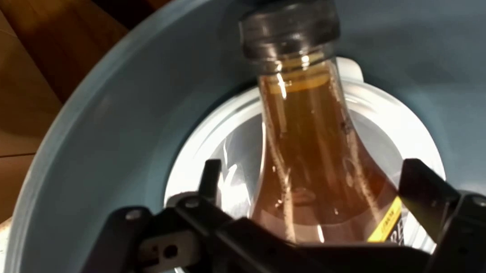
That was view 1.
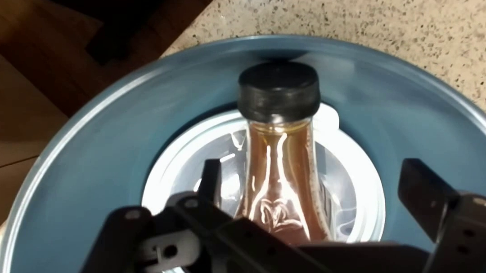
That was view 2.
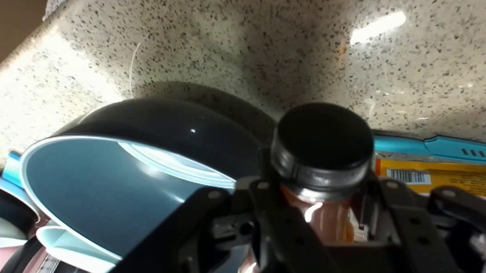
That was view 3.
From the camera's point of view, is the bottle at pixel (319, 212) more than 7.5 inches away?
nope

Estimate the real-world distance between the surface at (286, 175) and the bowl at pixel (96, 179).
about 12.5 inches

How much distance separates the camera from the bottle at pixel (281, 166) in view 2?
about 6.7 inches

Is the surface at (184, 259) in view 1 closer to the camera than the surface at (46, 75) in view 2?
yep

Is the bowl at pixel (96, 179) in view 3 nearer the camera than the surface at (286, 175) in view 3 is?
nope

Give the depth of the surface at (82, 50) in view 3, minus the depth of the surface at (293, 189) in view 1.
8.2 inches

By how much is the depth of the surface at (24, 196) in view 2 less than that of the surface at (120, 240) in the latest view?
8.5 inches

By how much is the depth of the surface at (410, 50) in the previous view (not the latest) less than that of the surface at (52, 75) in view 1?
32.6 inches

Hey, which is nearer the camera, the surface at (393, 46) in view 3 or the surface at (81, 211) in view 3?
the surface at (393, 46) in view 3

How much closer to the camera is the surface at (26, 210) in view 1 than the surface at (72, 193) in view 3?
9.5 inches

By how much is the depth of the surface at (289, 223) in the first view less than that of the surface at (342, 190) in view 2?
4.2 inches

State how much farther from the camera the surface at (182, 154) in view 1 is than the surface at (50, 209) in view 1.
about 2.6 inches

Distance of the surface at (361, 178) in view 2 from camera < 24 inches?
yep

